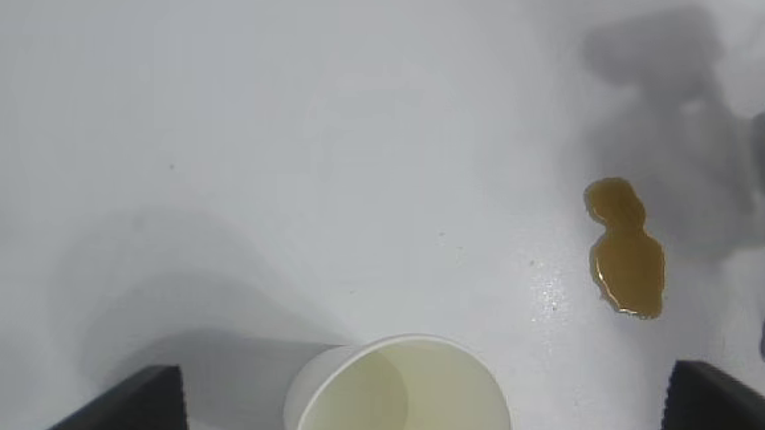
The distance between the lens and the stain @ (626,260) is 12 inches.
